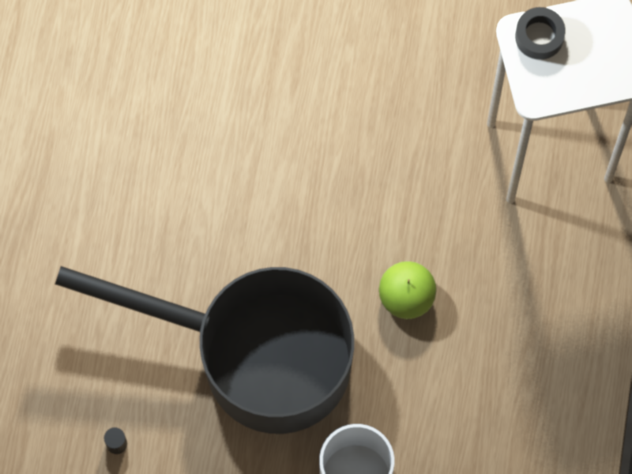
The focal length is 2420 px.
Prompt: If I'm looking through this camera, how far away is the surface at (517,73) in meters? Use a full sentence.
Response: The scene depth at the surface at (517,73) is 2.52 metres.

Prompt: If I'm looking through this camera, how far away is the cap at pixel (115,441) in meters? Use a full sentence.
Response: The scene depth at the cap at pixel (115,441) is 2.67 metres.

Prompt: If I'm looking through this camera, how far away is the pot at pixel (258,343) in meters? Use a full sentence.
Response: The scene depth at the pot at pixel (258,343) is 2.74 metres.

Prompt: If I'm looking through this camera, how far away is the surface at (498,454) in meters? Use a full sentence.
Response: The scene depth at the surface at (498,454) is 2.70 metres.

